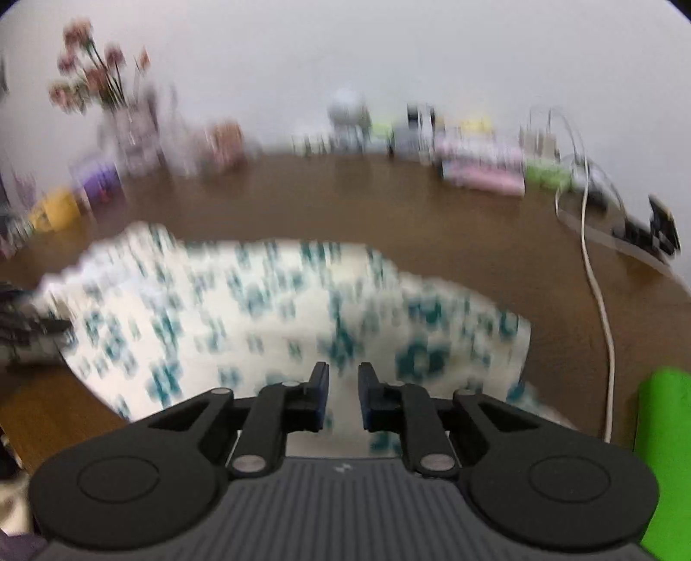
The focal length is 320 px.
<question>depth check: the spot at (116,422) vs the spot at (502,490), which is farther</question>
<answer>the spot at (116,422)</answer>
<question>What is the distance between the camera and the spot at (621,348)?</question>
<answer>The spot at (621,348) sits about 19.8 cm away.</answer>
<question>Range to the spot at (224,120)?</question>
<answer>77.8 cm.</answer>
